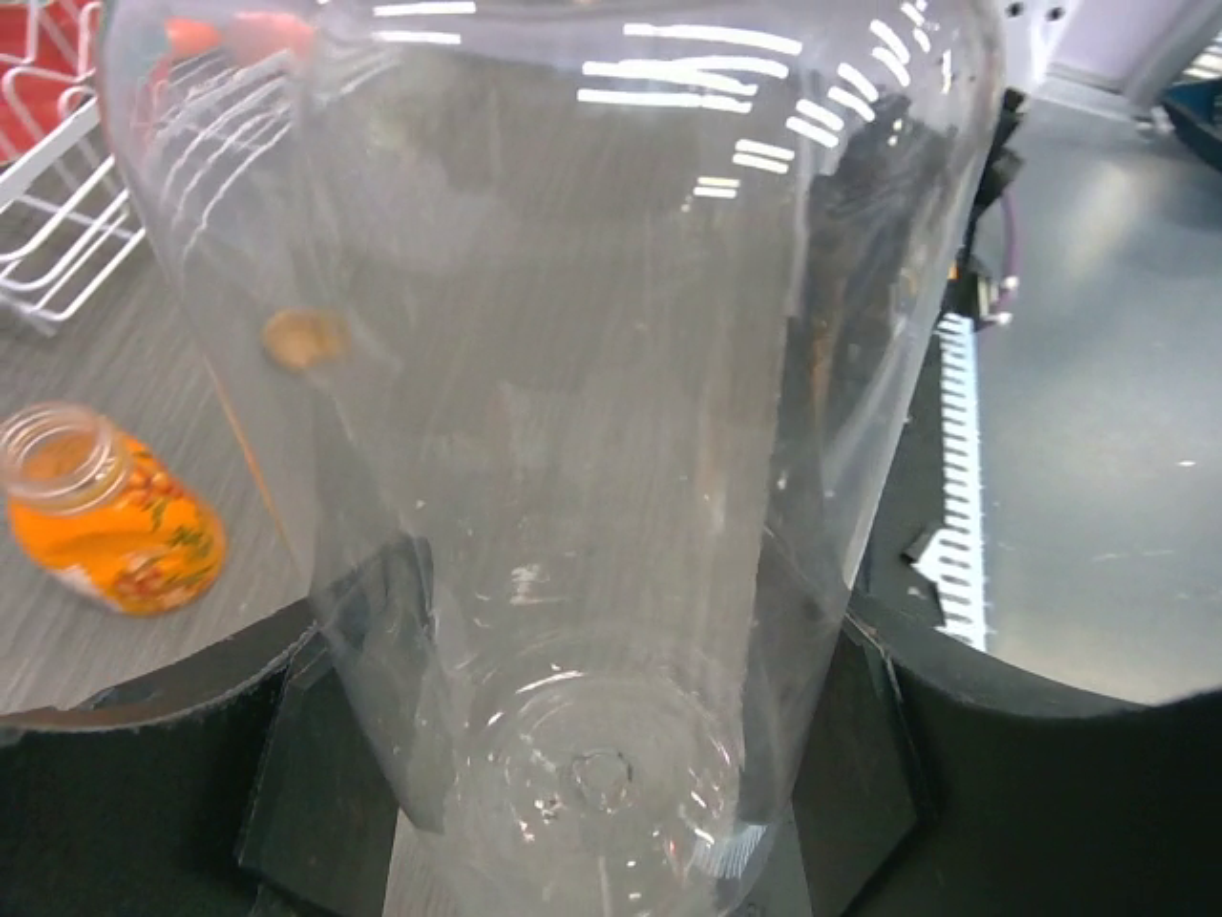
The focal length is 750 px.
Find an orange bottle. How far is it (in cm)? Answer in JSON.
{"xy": [100, 514], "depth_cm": 28.1}
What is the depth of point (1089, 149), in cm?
63.9
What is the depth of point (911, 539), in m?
0.429
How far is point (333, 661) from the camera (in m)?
0.092
